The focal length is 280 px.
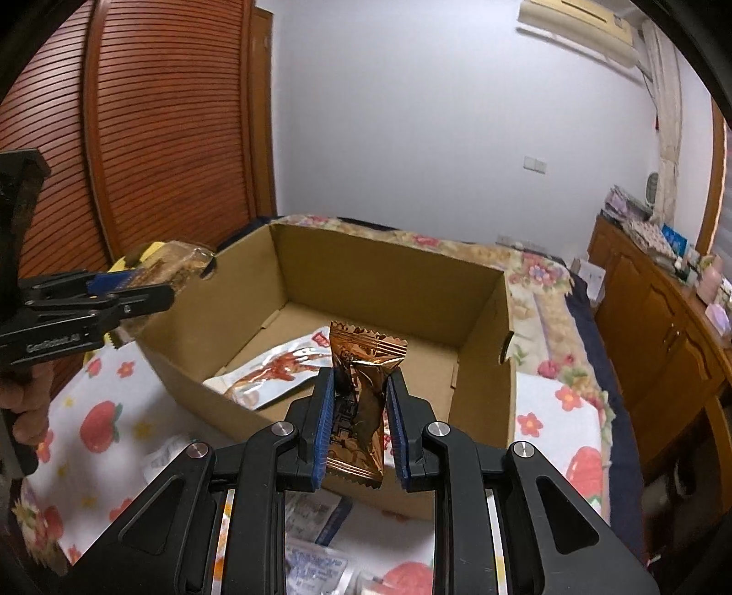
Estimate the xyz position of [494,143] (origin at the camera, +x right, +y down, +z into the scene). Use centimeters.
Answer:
(88.4, -104.0, 146.6)

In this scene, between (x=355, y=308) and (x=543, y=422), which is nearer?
(x=543, y=422)

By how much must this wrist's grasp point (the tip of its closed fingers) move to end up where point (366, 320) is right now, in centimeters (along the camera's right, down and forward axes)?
(0.9, -1.3, 25.1)

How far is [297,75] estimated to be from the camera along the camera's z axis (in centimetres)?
154.5

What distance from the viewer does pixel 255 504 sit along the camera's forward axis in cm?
4.9

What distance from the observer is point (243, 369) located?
0.971 ft

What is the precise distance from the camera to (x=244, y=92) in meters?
0.855

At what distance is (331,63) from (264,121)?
65.8 cm

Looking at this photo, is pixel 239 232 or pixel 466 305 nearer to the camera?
pixel 466 305

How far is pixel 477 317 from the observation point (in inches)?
12.40

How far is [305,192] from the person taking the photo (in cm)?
212.0

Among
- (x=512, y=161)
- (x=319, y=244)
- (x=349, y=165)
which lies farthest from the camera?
(x=349, y=165)

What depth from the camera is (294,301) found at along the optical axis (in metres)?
0.415

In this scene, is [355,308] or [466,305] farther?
[355,308]

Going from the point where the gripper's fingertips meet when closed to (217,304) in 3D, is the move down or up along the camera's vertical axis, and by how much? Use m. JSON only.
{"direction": "up", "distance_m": 0.035}

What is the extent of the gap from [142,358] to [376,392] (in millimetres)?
367

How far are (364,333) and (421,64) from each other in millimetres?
1981

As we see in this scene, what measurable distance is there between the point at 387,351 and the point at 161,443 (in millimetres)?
271

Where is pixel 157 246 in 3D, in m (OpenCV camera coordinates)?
(-0.548, -0.154, 0.612)

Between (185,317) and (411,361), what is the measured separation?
26.2cm

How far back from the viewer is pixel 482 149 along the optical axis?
1520 mm

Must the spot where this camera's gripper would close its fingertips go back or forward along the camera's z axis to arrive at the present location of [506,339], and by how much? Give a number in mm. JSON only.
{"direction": "forward", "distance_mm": 72}

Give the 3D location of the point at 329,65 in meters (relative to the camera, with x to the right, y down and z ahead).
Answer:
(-0.206, -1.662, 1.450)

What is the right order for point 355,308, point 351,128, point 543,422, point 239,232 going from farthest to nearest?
point 351,128 > point 239,232 > point 355,308 > point 543,422

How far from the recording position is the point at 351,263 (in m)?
0.342

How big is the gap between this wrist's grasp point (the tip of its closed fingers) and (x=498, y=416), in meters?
0.098

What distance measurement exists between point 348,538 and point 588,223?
2260 millimetres
